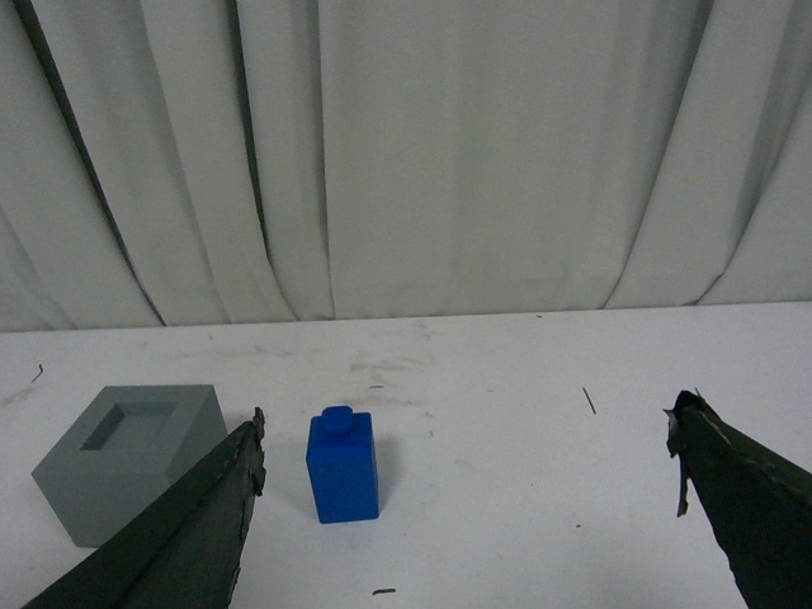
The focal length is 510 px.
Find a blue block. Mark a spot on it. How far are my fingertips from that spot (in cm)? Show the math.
Where the fingertips would meet: at (446, 424), depth ≈ 10.0 cm
Blue block: at (343, 468), depth ≈ 34.9 cm
Ahead = object depth − fingertip depth = 34.9 − 10.0 = 24.9 cm
Right of the fingertips ≈ -5.2 cm
Down from the fingertips ≈ 8.7 cm
Distance = √(ahead² + right² + down²) = √(24.9² + (-5.2)² + 8.7²) = 26.9 cm
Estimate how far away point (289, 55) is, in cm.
43.3
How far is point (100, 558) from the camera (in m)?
0.066
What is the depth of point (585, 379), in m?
0.518
